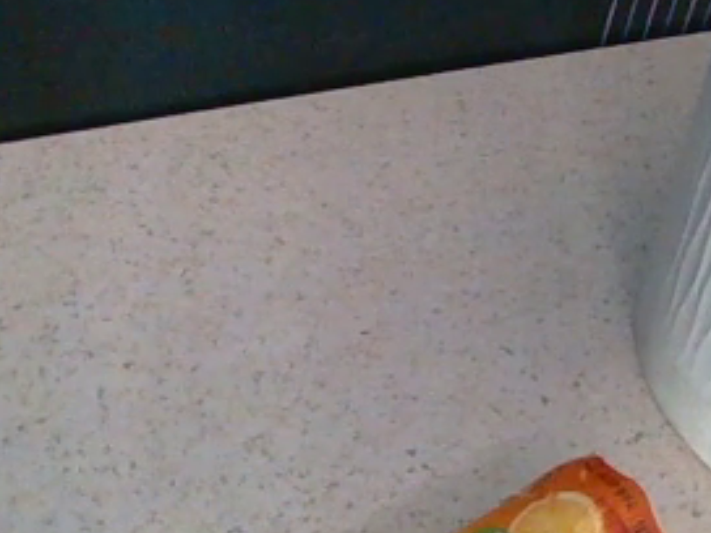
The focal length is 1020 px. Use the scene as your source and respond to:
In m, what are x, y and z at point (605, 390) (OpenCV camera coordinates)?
(0.122, 0.060, 0.492)

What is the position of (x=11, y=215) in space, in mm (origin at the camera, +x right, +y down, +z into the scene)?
(-172, -27, 534)

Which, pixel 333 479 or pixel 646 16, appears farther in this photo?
pixel 646 16

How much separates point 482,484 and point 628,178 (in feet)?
0.784

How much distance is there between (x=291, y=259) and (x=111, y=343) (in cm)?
9.9

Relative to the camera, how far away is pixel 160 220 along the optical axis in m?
0.541

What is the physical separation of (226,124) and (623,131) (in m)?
0.247

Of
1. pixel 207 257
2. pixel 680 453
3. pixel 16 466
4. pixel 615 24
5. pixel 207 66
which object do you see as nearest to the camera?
pixel 16 466

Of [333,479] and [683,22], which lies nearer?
[333,479]

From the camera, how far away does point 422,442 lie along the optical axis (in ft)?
1.517

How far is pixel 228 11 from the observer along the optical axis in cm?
57.0

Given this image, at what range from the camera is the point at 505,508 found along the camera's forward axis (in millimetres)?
385

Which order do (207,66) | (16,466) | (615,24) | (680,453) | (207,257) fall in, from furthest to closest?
(615,24)
(207,66)
(207,257)
(680,453)
(16,466)

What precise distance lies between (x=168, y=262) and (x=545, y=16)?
0.308 metres

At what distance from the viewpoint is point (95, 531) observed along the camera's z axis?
0.422 meters

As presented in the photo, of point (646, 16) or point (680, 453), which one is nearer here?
point (680, 453)

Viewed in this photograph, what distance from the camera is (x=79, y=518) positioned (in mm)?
426

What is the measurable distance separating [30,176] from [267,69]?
0.148 m

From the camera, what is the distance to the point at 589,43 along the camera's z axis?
697 millimetres

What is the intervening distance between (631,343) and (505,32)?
247 millimetres

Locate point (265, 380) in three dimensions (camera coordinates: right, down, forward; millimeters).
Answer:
(-40, 51, 479)

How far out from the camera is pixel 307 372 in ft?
1.588

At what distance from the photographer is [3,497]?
1.407 ft
